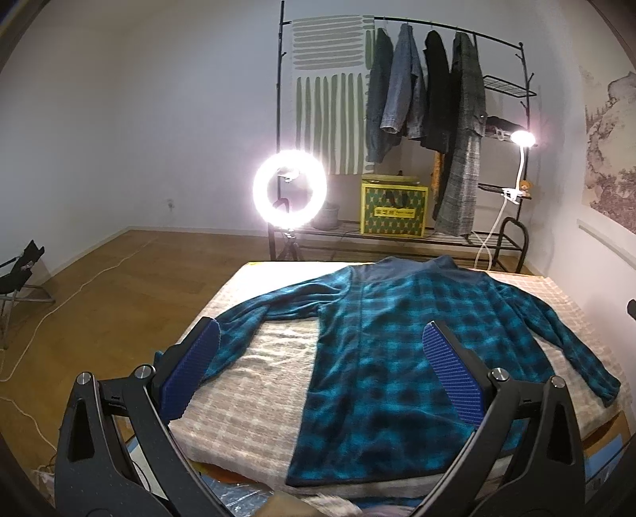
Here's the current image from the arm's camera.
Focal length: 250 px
(1) Need depth of the spot at pixel (265, 67) from the camera. (in m) Use a full sentence.
Solution: In camera coordinates, the spot at pixel (265, 67) has a depth of 1.405 m.
(2) Estimate how far from the lens the spot at pixel (365, 116) is. (in m) Use a full sentence.
Solution: From the viewpoint of this photo, the spot at pixel (365, 116) is 1.144 m away.
(3) For this image, is the camera closer to the spot at pixel (117, 330) or not, when compared with the spot at pixel (375, 371)? Answer yes or no.
Solution: No
